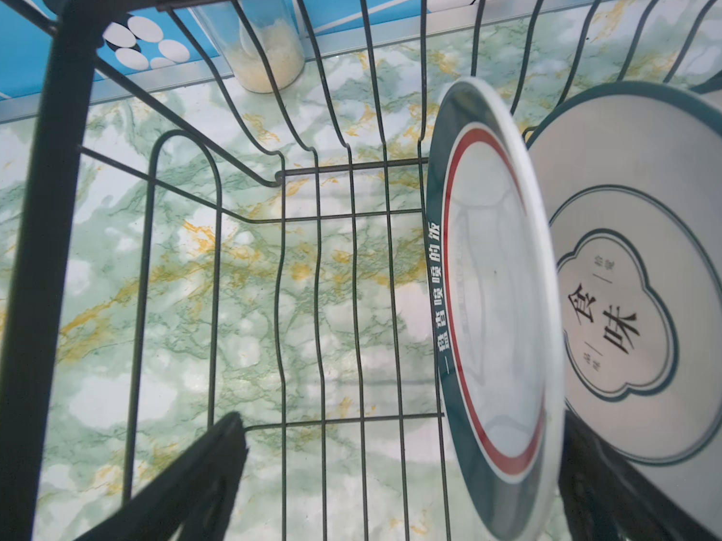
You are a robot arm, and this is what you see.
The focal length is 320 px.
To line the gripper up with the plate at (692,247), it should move 10.3 centimeters right and 3.8 centimeters up.
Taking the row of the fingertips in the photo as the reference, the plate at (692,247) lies above it.
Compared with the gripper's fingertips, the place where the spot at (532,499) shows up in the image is lower.
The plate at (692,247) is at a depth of 11.0 centimeters.
